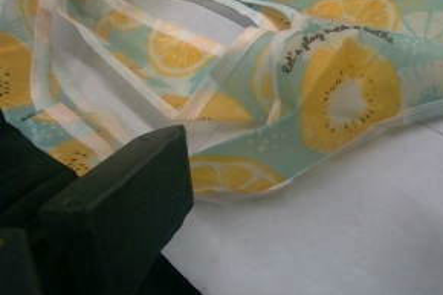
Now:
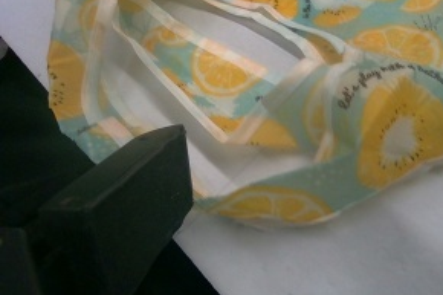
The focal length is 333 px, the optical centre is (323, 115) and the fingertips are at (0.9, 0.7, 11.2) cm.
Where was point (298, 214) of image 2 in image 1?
[248, 184]
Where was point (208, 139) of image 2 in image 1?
[158, 117]
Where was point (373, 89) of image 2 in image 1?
[316, 51]
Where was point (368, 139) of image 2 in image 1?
[311, 101]
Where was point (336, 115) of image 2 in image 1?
[281, 80]
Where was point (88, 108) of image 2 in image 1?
[38, 97]
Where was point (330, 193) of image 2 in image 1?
[278, 159]
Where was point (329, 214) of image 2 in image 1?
[281, 182]
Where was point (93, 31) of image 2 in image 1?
[38, 18]
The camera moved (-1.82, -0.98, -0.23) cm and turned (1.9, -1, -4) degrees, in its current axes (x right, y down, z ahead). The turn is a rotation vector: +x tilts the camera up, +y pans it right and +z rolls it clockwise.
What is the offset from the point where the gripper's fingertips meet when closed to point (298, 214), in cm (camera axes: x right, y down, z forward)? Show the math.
Match in image 1: (248, 184)
Lens distortion: small
Without the rotation = (248, 184) rotated by (-1.9, 1, 4) degrees = (249, 190)
Disparity in x = 249 − 298 = -49 px
Pixels from centre = 249 − 323 = -74 px
Depth = (focal length × move right − pixels from centre × move ahead) / disparity = (333 × (-1.82) − (-74) × (-0.23)) / (-49) = (-606.06 − 17.02) / (-49) = -623.08 / (-49) = 12.7 cm
Right of the camera = (x − centre x) × depth / focal length = (298 − 323) × 12.7 / 333 = -1.0 cm
Down from the camera = (y − centre y) × depth / focal length = (214 − 115) × 12.7 / 333 = 3.8 cm
Offset = (right, down, depth) − fingertips = (-1.0, 3.8, 12.7) − (0.9, 0.7, 11.2) = (-1.9, 3.1, 1.5) cm
Between the fingers? no
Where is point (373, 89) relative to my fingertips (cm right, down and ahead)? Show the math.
Match in image 1: (316, 51)
Lens distortion: small
Without the rotation = (316, 51) rotated by (-1.9, 1, 4) degrees = (326, 62)
Disparity in x = 326 − 373 = -47 px
Pixels from centre = 326 − 323 = 3 px
Depth = (focal length × move right − pixels from centre × move ahead) / disparity = (333 × (-1.82) − 3 × (-0.23)) / (-47) = (-606.06 − (-0.69)) / (-47) = -605.37 / (-47) = 12.9 cm
Right of the camera = (x − centre x) × depth / focal length = (373 − 323) × 12.9 / 333 = 1.9 cm
Down from the camera = (y − centre y) × depth / focal length = (89 − 115) × 12.9 / 333 = -1.0 cm
Offset = (right, down, depth) − fingertips = (1.9, -1.0, 12.9) − (0.9, 0.7, 11.2) = (1.0, -1.7, 1.7) cm
Between the fingers? no
